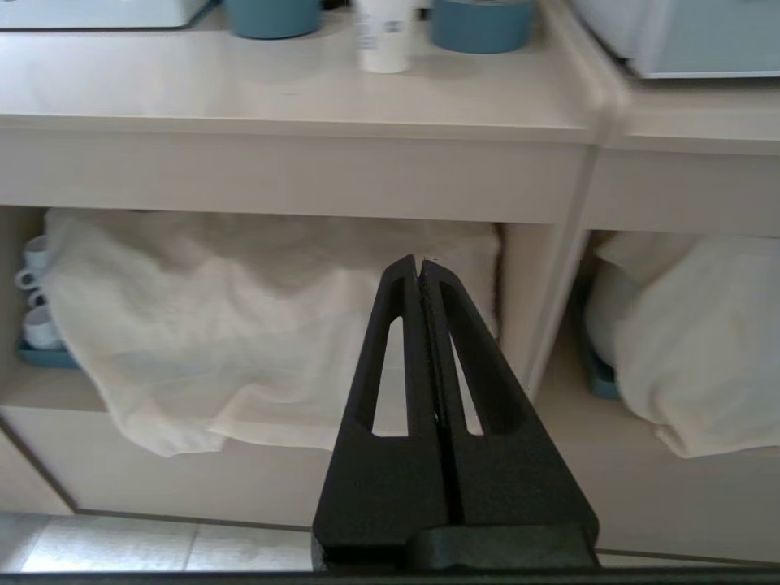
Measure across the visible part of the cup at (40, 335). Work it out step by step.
Physical size ≈ 7.0 cm
Opposite edges: (30, 310), (47, 349)
Apparent size = √((47 − 30)² + (349 − 310)²) = 43 px
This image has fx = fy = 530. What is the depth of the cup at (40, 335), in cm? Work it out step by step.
Distance = focal length × physical size ÷ apparent size = 530 × 7.0 ÷ 43 = 86.3 cm
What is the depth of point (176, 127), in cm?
48.2
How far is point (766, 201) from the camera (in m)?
0.483
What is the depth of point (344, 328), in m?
0.759
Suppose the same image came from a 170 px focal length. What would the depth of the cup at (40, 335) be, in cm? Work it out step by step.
Distance = focal length × physical size ÷ apparent size = 170 × 7.0 ÷ 43 = 27.7 cm
